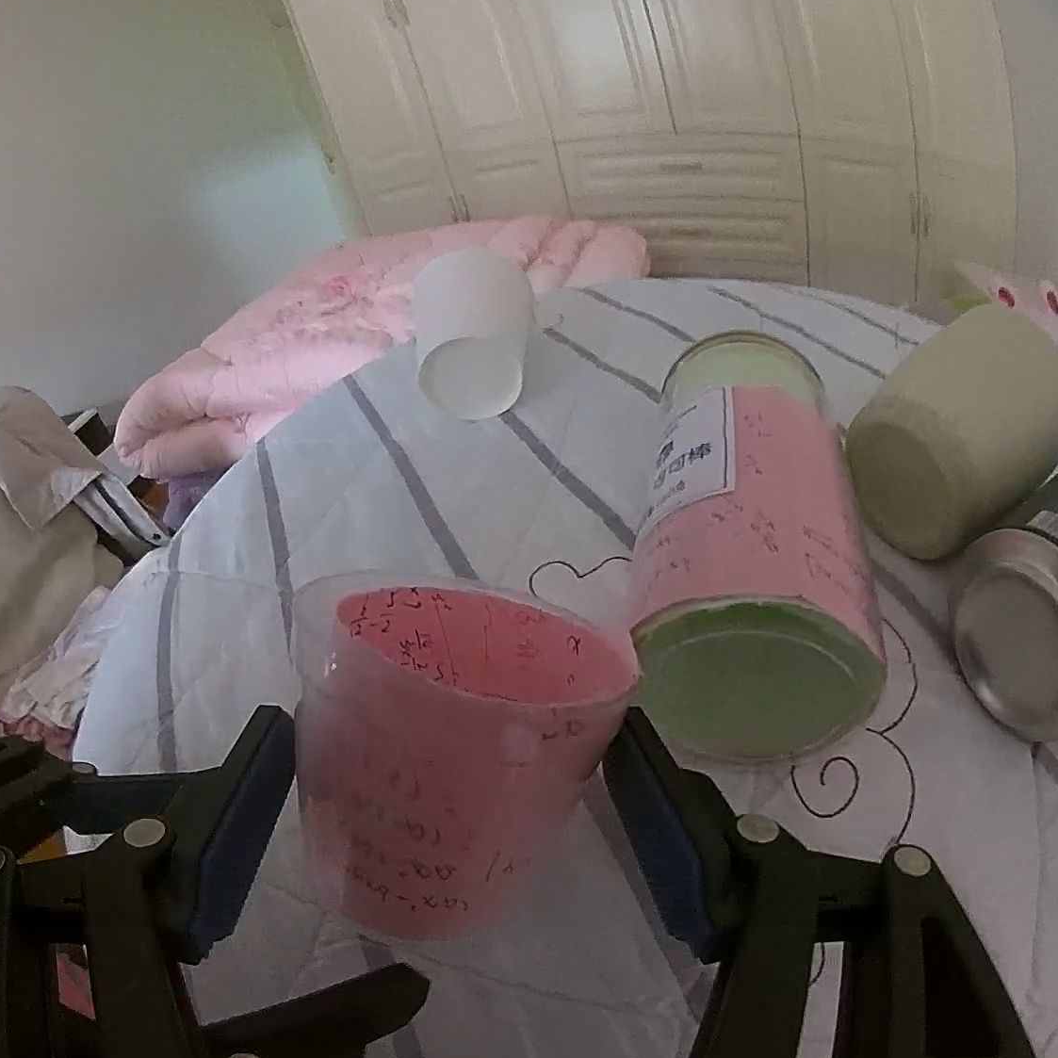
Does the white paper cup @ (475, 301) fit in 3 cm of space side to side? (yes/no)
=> No
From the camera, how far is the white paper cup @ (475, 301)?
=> Relative to the camera, the white paper cup @ (475, 301) sits at a depth of 27.5 cm.
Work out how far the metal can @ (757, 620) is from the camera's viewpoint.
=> The distance from the camera to the metal can @ (757, 620) is 10.0 cm.
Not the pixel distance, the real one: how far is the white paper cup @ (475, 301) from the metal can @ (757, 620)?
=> distance from the white paper cup @ (475, 301) to the metal can @ (757, 620) is roughly 23.3 cm
